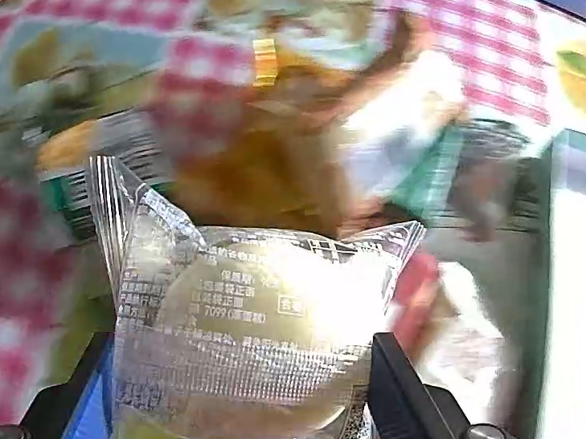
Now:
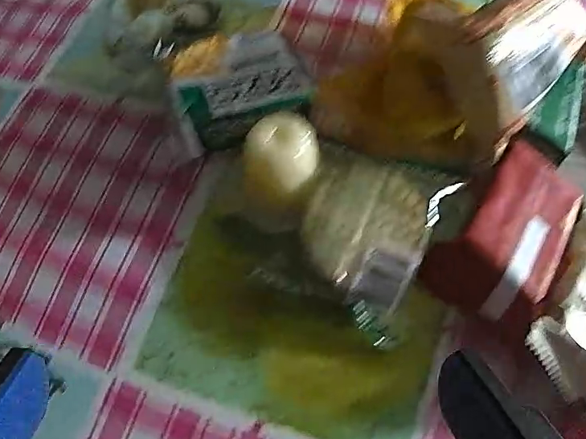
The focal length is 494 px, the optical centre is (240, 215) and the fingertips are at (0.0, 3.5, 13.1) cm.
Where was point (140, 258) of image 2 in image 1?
[24, 338]
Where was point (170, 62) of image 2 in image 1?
[39, 151]
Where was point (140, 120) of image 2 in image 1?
[22, 204]
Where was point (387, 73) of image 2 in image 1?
[236, 161]
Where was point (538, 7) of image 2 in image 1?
[392, 84]
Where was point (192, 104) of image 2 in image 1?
[57, 196]
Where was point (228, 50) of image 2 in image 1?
[94, 135]
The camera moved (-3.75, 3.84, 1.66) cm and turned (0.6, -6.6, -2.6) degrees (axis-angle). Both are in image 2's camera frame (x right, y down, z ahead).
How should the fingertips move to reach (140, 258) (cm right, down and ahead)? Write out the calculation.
Match in image 1: (24, 338)
Lens distortion: too large to triangulate
Estimated depth ≈ 21.0 cm
Right of the camera = (x - centre x) · depth / focal length = (140 - 240) · 21.0 / 494 = -4.3 cm
Down from the camera = (y - centre y) · depth / focal length = (258 - 215) · 21.0 / 494 = 1.8 cm
From the fingertips = (right, down, depth) - fingertips = (-4.3, 1.8, 21.0) - (0.0, 3.5, 13.1) = (-4.3, -1.7, 7.9) cm
Would the fingertips close on that exact spot? no
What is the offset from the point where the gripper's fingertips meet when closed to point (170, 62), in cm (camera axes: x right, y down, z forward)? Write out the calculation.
Match in image 1: (39, 151)
Lens distortion: noticeable, but triangulation still works here
Without the rotation = (39, 151) rotated by (-0.6, 6.6, 2.6) degrees = (106, 151)
Disparity in y = 151 - 62 = 89 px
Pixels from centre = 151 - 215 = -64 px
Depth = (focal length · move down - pixels from centre · move ahead) / disparity = (494 · 3.84 - (-64) · 1.66) / 89 = (1896.96 - (-106.24)) / 89 = 2003.2 / 89 = 22.5 cm
Right of the camera ≈ -3.3 cm
Down from the camera ≈ -7.3 cm
From the fingertips = (right, down, depth) - fingertips = (-3.3, -7.3, 22.5) - (0.0, 3.5, 13.1) = (-3.3, -10.8, 9.4) cm
Would the fingertips close on that exact spot? no
